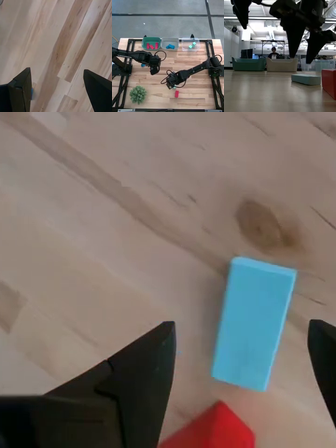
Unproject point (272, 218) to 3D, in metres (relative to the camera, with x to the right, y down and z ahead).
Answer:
(0.049, -0.029, 0.136)

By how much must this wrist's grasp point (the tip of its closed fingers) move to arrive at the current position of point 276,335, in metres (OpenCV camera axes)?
(0.022, 0.007, 0.028)

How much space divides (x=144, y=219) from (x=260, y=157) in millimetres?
65

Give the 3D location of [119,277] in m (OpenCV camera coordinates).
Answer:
(-0.026, -0.001, 0.174)

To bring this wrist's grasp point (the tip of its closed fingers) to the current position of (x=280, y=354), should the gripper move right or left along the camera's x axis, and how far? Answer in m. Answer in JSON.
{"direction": "right", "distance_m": 0.030}

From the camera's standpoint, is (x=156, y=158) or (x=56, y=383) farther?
(x=56, y=383)

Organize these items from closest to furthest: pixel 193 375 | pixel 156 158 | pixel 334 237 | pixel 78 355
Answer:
pixel 334 237
pixel 156 158
pixel 193 375
pixel 78 355

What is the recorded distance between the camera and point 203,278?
15.6cm

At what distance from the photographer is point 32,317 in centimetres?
20.3

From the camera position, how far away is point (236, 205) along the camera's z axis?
0.14 m

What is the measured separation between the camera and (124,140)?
15.3cm

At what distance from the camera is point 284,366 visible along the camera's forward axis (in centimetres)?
15.2

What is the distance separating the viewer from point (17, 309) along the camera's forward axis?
0.21 meters

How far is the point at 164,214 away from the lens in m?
0.15

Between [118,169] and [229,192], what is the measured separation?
0.06 m

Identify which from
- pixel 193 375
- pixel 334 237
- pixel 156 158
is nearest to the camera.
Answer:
pixel 334 237

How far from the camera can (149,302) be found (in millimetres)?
171

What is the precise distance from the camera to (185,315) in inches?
6.50

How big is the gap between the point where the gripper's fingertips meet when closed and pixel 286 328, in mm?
52

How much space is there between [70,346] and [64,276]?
1.79 inches

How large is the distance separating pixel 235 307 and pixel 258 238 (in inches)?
1.38

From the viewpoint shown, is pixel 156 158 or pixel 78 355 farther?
pixel 78 355

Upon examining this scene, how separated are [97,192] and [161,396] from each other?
0.12 m

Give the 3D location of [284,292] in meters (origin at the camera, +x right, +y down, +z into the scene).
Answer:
(0.052, 0.006, 0.129)

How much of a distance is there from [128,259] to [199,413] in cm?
9.8

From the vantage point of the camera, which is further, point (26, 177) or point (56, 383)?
point (56, 383)

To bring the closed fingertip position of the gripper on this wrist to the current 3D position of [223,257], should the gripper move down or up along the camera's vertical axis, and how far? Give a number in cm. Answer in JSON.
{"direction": "up", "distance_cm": 3.0}
